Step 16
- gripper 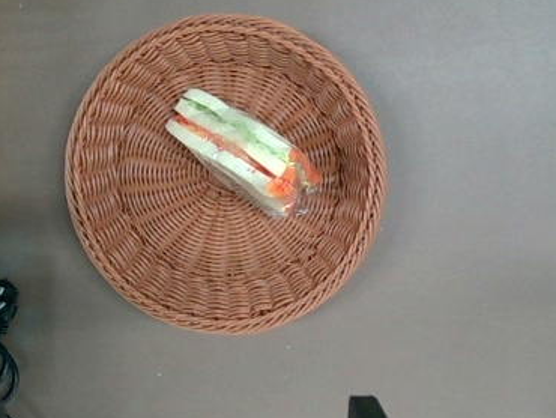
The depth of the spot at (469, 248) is 60.1 cm.
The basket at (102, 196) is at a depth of 56.0 cm.
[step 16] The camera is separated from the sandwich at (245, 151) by 47.0 cm.
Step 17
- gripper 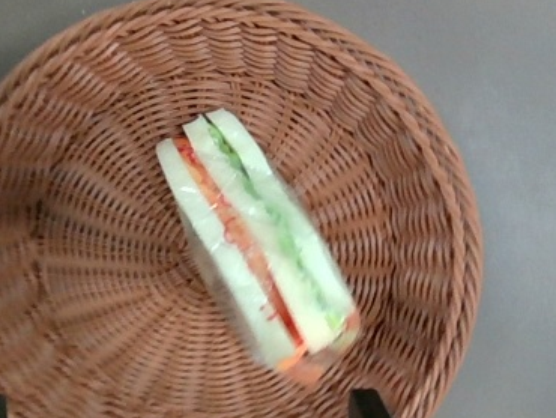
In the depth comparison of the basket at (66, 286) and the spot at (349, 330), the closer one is the spot at (349, 330).
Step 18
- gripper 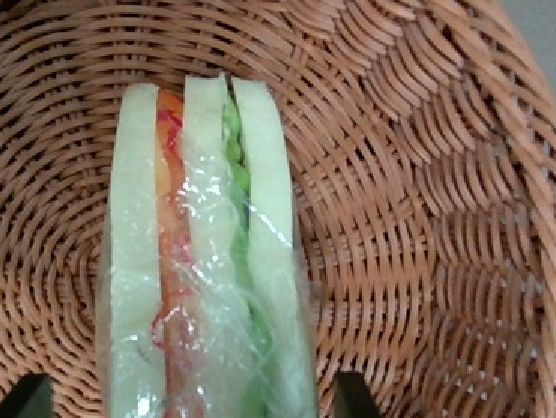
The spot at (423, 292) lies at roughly 21.6 cm from the camera.
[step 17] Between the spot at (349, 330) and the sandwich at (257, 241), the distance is 5.6 cm.
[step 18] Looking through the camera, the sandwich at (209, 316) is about 13.4 cm away.
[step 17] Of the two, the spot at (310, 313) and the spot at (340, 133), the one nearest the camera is the spot at (310, 313).
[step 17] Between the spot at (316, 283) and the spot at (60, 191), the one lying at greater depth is the spot at (60, 191).
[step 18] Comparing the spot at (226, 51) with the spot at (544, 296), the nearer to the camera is the spot at (544, 296).
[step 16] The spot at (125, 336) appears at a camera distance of 61.5 cm.
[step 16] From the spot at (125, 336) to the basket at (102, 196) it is 15.7 cm.
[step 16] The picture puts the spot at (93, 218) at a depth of 54.9 cm.
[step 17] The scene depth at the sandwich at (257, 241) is 26.3 cm.
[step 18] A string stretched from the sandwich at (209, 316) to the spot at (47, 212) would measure 10.4 cm.
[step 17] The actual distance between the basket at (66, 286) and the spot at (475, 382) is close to 26.7 cm.
